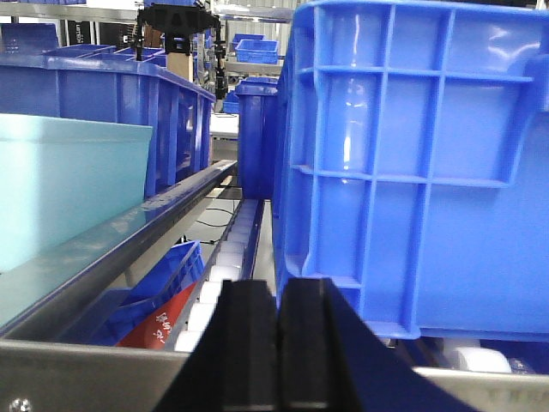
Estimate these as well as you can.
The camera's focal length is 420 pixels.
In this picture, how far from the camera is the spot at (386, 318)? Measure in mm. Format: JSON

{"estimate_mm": 236}

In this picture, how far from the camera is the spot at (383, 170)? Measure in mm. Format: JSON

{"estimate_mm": 215}

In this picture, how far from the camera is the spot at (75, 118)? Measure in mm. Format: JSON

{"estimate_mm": 487}

